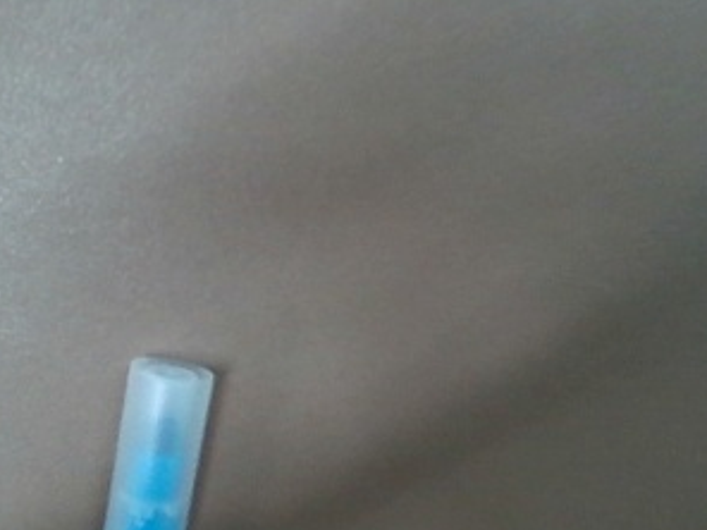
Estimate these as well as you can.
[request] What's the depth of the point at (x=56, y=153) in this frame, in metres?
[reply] 0.167
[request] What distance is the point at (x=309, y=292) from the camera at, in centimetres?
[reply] 17.4
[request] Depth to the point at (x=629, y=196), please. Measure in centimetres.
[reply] 17.6
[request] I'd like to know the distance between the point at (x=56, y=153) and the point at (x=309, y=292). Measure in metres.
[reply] 0.053
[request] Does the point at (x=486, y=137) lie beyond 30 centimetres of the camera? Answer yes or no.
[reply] no
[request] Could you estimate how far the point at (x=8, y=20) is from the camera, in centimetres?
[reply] 16.4
